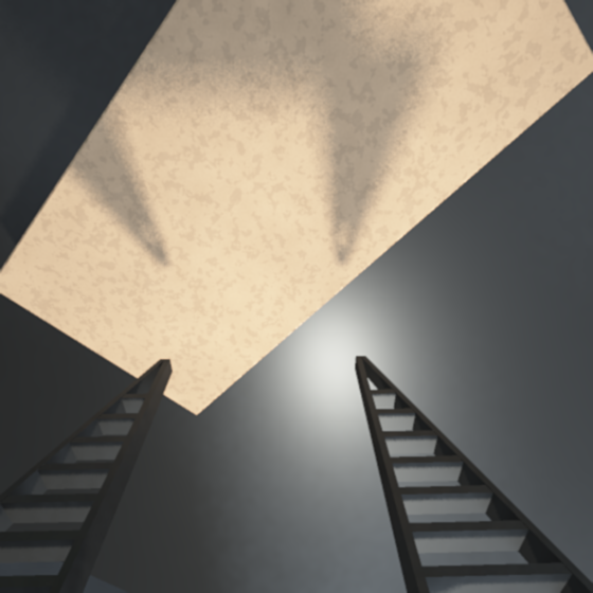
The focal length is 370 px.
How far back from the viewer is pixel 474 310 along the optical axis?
0.600ft

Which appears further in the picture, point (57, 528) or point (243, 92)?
point (57, 528)

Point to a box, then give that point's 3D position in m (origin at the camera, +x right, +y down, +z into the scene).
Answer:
[275, 168], at (-0.007, -0.043, 0.126)

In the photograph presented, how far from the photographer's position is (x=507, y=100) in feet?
0.39

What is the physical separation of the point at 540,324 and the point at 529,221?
5.7 centimetres

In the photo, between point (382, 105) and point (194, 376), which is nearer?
point (382, 105)

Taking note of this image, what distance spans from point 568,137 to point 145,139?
0.519ft

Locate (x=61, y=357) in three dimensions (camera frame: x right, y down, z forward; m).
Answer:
(-0.123, 0.032, 0.194)

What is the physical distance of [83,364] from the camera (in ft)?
0.65

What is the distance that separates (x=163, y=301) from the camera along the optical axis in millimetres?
150

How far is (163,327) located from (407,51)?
13.2 centimetres

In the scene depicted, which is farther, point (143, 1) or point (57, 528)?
point (57, 528)

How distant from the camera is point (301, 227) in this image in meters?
0.14

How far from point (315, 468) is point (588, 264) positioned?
18.8 cm

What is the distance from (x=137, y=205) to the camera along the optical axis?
13.2 centimetres

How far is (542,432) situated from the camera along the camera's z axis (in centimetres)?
22.4

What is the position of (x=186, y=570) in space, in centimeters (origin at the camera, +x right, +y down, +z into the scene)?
(-8.7, 21.7, 29.5)

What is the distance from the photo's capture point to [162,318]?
15.4cm
